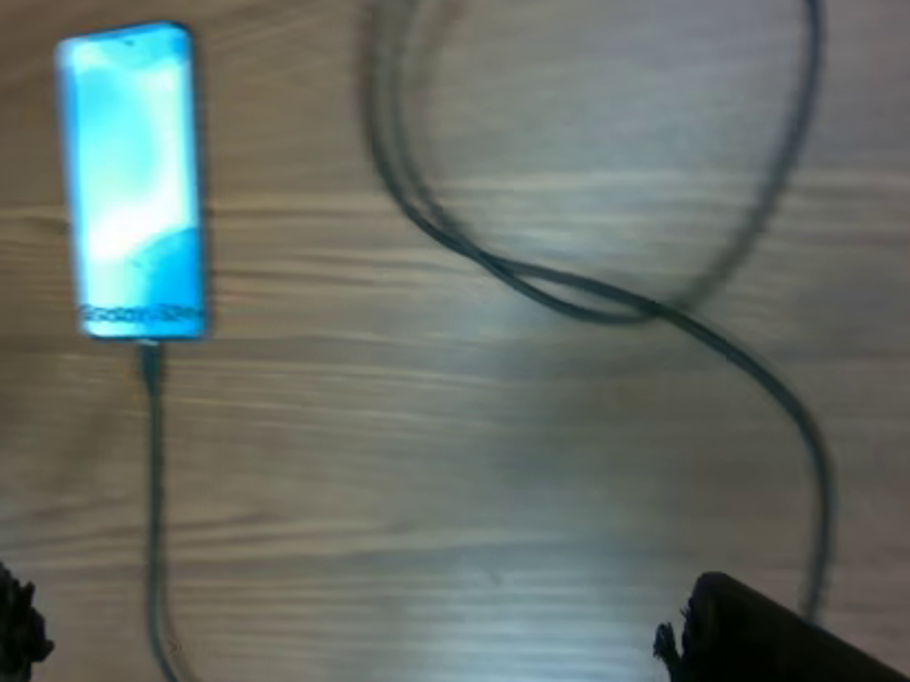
Operator: Okay, and how long is the phone?
A: 5.0 centimeters B: 8.9 centimeters C: 27.6 centimeters D: 15.6 centimeters
Robot: D
